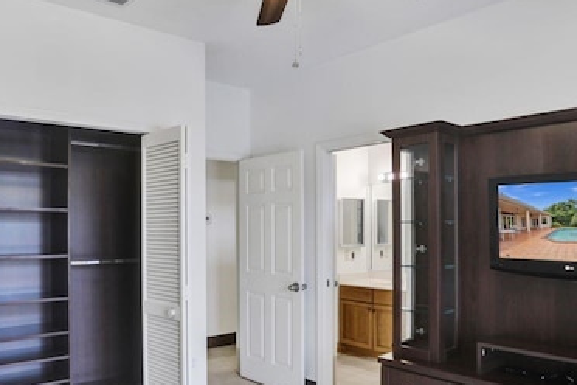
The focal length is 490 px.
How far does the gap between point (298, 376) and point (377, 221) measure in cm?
271

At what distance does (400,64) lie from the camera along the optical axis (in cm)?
385

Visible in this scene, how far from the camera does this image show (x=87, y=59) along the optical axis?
133 inches

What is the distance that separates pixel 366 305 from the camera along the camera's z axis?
5.35 metres

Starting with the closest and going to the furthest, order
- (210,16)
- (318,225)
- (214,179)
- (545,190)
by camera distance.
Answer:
(545,190)
(210,16)
(318,225)
(214,179)

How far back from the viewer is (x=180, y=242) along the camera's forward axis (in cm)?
317

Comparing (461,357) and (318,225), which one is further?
(318,225)

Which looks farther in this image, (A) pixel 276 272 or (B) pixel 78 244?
(A) pixel 276 272

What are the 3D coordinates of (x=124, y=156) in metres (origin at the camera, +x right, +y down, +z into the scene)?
(-1.33, -0.29, 3.92)

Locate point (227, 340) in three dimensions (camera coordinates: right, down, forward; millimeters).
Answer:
(-782, 1881, 6081)

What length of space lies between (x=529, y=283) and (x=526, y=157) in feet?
2.50

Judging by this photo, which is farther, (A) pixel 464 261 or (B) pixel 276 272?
(B) pixel 276 272

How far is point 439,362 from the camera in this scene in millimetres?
3068

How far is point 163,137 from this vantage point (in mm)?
3351

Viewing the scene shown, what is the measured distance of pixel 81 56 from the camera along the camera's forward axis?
335 centimetres

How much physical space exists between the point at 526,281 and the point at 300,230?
71.0 inches

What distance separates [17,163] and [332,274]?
2656 millimetres

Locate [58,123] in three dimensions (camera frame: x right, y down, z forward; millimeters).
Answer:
(-1565, -466, 3272)

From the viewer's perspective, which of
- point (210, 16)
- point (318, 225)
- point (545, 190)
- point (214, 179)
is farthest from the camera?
point (214, 179)

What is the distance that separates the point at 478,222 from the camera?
3.31 m

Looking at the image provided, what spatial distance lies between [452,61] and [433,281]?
1522mm

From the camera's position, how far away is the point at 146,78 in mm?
3657

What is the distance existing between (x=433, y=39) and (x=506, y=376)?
7.51 feet
